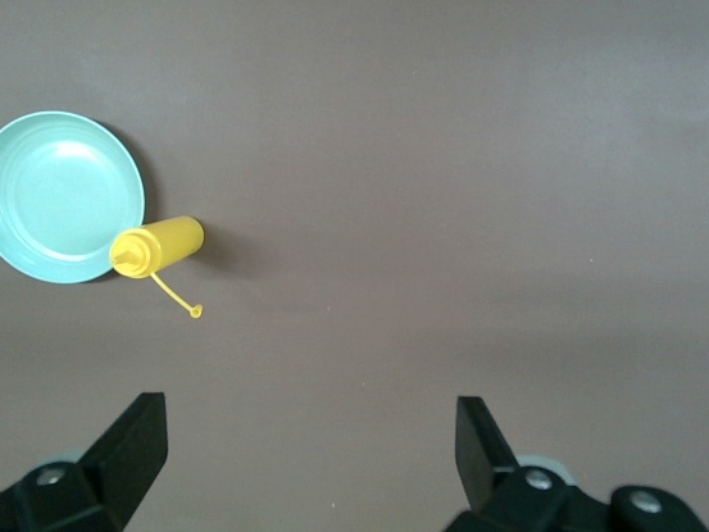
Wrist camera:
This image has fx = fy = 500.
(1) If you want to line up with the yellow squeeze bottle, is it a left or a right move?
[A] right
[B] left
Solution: B
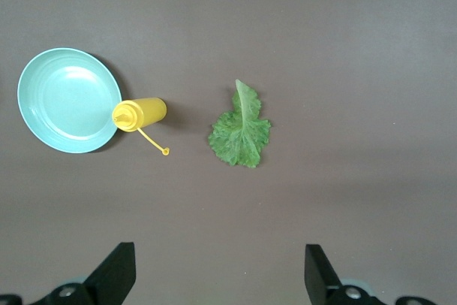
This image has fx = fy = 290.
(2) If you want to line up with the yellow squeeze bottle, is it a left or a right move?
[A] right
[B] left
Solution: B
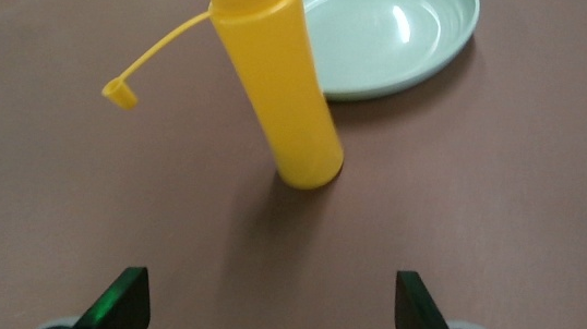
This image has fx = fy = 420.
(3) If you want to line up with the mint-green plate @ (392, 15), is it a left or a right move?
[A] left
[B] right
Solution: B
